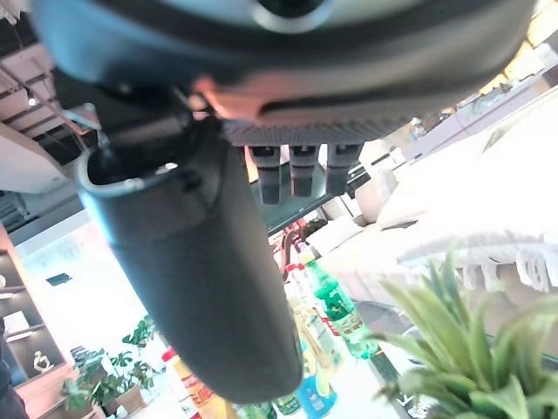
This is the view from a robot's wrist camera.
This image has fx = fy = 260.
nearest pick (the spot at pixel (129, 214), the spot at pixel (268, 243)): the spot at pixel (129, 214)
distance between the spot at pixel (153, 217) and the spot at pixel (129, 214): 0.2 in
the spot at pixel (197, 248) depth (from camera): 2.7 in
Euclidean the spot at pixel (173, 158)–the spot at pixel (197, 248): 0.9 in
